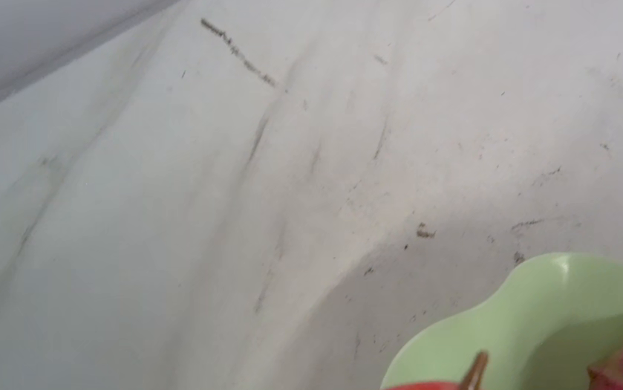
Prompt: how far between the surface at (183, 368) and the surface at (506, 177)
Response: 0.197m

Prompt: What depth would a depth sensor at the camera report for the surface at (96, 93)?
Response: 0.336m

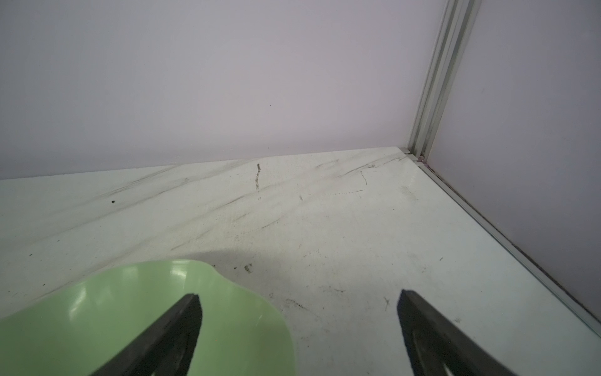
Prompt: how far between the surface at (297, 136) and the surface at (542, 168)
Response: 0.350m

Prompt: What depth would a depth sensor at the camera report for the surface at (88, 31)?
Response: 0.295m

